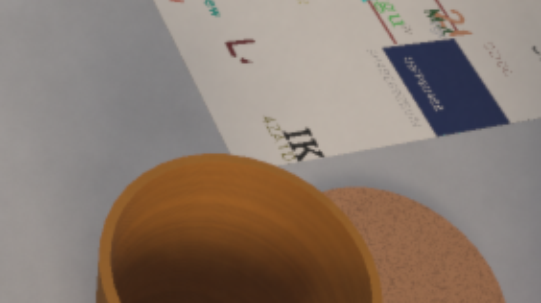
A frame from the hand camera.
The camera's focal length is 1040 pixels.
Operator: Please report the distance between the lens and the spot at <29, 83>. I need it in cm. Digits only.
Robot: 39.0
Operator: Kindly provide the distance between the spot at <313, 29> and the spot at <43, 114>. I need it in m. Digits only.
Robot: 0.135
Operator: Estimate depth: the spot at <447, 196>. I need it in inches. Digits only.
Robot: 16.7
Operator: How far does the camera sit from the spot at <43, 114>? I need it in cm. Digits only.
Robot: 38.3
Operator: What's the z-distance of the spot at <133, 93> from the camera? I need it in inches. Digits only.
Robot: 15.9
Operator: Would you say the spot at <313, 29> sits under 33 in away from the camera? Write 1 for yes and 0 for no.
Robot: 1
